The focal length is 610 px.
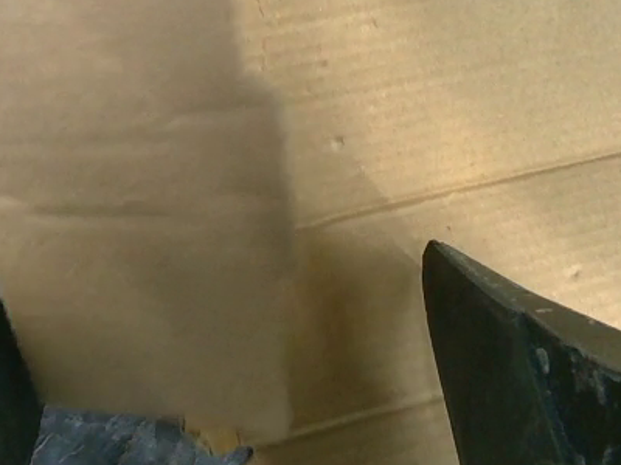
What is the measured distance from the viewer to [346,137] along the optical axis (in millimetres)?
154

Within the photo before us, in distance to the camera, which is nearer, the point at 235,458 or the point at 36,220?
the point at 36,220

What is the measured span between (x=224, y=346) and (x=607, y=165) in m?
0.12

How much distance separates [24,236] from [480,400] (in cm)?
8.6

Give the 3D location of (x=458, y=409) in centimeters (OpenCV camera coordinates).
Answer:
(3.0, 3.6, 13.2)

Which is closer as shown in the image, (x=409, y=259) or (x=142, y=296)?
(x=142, y=296)

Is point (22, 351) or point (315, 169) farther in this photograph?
point (315, 169)

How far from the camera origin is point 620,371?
81 mm

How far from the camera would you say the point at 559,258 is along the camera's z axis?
0.16 m

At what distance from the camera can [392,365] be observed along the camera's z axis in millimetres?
149

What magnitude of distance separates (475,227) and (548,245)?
0.02m

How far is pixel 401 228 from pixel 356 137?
0.03m

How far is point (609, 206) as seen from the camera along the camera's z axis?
6.58 inches

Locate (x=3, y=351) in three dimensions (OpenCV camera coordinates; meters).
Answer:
(-0.055, 0.021, 0.106)

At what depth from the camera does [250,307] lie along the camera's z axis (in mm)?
89

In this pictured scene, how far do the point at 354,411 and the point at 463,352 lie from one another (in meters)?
0.03

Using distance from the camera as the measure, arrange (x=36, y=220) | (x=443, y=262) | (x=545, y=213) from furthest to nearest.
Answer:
(x=545, y=213) → (x=443, y=262) → (x=36, y=220)

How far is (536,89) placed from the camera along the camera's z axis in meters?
0.17

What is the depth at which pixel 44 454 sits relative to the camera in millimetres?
137

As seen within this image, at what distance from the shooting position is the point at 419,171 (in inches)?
6.28

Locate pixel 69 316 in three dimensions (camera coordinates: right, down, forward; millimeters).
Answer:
(-38, 13, 93)

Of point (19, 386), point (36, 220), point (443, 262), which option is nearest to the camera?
point (36, 220)

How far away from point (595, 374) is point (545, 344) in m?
0.01
